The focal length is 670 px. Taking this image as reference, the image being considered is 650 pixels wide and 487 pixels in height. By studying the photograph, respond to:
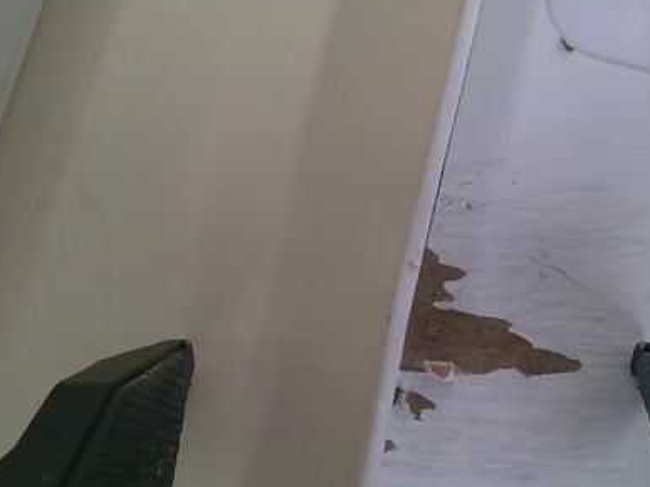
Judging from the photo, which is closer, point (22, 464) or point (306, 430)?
point (22, 464)

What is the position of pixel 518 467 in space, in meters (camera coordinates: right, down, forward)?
(0.032, 0.037, 0.104)

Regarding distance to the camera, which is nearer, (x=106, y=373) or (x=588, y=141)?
(x=106, y=373)

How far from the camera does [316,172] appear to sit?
114 mm

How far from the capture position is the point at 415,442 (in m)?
0.105

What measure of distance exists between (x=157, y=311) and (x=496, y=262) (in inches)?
2.20

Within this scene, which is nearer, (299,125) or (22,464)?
(22,464)

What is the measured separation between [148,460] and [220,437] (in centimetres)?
2.3

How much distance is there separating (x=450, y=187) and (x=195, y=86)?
0.157 ft

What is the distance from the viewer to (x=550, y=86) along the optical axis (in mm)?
116

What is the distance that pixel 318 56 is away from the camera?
4.67 inches

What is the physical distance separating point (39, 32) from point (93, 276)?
1.72 inches

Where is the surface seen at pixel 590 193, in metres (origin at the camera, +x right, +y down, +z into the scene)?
(0.046, -0.009, 0.114)

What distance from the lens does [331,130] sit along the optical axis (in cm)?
11.6

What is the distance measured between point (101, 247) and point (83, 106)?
0.085 feet

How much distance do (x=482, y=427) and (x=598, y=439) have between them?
1.9cm

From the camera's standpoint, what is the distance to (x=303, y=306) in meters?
0.110

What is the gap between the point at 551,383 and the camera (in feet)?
0.344

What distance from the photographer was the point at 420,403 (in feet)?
0.349

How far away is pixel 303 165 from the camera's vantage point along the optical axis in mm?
115

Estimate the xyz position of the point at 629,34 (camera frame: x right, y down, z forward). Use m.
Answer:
(0.053, -0.036, 0.116)
